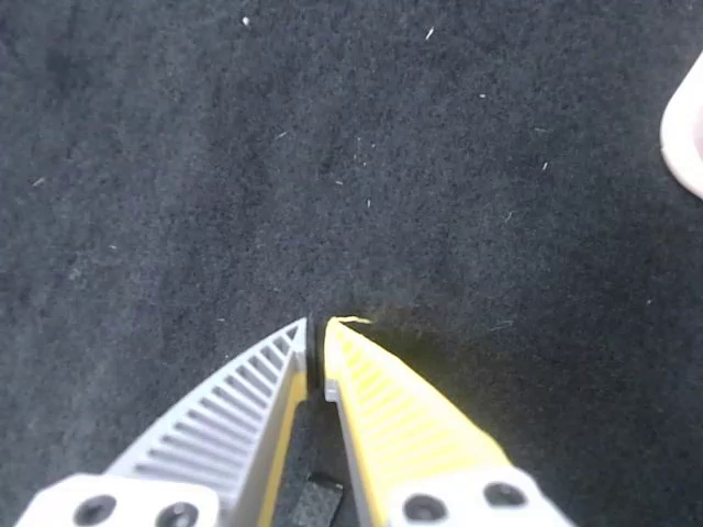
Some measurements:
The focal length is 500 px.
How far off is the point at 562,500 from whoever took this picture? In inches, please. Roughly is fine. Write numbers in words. five inches
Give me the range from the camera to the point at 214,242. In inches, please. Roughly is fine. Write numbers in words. five inches
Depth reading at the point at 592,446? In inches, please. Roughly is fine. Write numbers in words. five inches
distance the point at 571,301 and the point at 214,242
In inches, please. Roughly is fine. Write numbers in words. four inches
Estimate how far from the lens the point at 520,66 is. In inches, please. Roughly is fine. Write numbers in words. six inches
